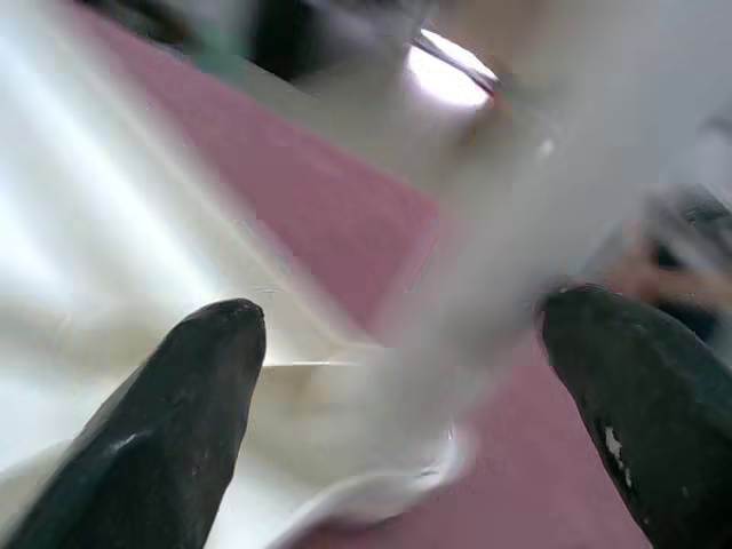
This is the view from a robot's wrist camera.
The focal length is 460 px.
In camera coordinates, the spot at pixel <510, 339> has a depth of 103mm.
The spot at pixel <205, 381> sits 68mm from the camera.
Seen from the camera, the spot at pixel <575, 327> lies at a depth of 86mm.
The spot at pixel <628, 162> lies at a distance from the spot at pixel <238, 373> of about 81mm.
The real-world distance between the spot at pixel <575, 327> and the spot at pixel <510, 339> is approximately 19mm.
